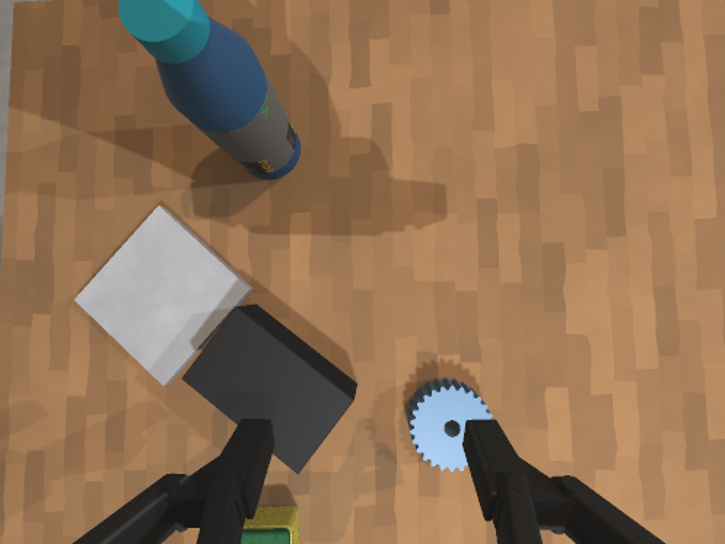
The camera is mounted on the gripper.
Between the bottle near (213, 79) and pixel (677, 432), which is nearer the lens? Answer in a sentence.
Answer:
The closer one is the bottle near (213, 79).
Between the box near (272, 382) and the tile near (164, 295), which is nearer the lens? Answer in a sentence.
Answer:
The closer one is the box.
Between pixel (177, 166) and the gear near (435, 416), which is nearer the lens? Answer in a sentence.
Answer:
The closer one is the gear near (435, 416).
